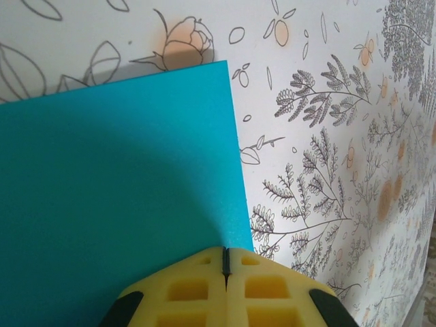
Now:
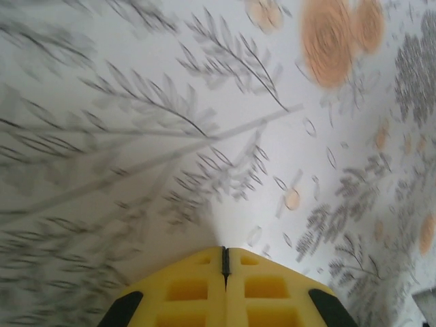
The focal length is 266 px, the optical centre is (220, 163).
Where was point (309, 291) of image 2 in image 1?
on the gripper
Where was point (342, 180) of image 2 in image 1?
[329, 65]
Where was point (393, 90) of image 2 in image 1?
[382, 18]
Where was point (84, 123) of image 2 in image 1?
out of view
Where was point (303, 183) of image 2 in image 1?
[295, 26]
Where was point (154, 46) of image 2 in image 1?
out of view
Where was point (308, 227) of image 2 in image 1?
[292, 84]
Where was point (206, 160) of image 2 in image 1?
out of view
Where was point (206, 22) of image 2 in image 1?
out of view
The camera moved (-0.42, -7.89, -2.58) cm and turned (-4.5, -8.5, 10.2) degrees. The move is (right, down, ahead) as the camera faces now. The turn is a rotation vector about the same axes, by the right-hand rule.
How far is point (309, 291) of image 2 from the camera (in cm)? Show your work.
In image 1: it moves with the camera, so can't triangulate
Estimated depth ≈ 6.2 cm
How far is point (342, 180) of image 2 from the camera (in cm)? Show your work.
In image 1: (329, 65)
Lens distortion: small
Without the rotation = (329, 65) rotated by (4.5, 8.5, -10.2) degrees = (360, 9)
Parallax in y = 9 − 180 = -171 px
Pixels from centre = 9 − 163 = -154 px
Depth = (focal length × move down − pixels from centre × move ahead) ÷ parallax = (266 × (-7.89) − (-154) × (-2.58)) ÷ (-171) = (-2098.74 − 397.32) ÷ (-171) = -2496.06 ÷ (-171) = 14.6 cm
